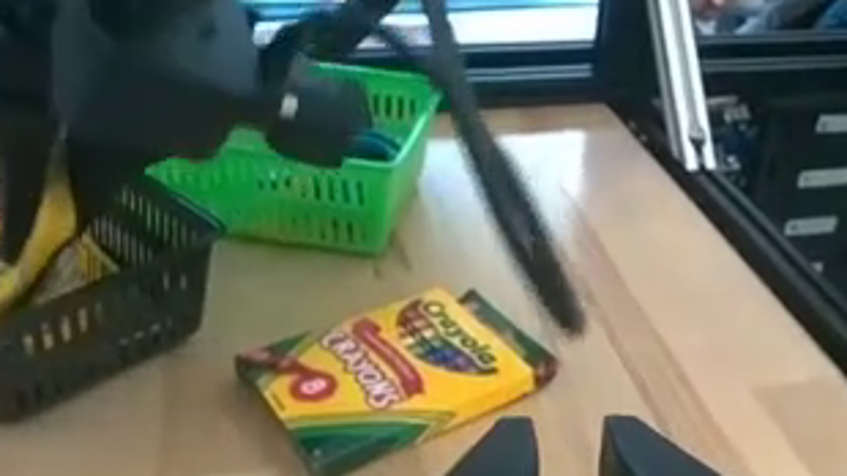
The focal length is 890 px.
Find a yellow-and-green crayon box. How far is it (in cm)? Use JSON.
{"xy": [372, 381], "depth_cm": 34.2}
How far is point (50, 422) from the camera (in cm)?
33.2
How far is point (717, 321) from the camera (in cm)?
40.9
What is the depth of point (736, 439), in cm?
34.4
